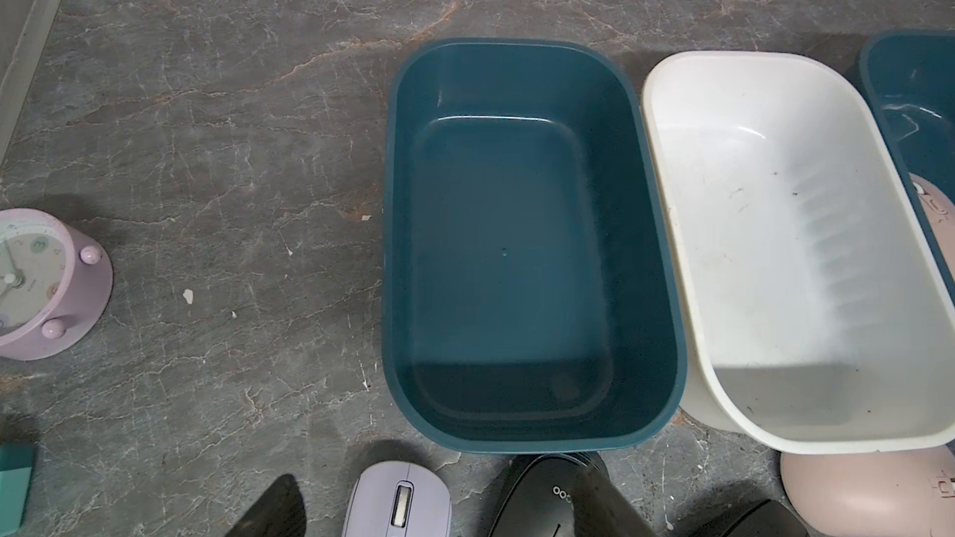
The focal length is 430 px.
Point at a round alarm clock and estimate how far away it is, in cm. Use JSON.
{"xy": [18, 284], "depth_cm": 26.0}
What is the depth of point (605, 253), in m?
0.301
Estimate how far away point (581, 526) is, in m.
0.089
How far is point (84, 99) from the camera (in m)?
0.335
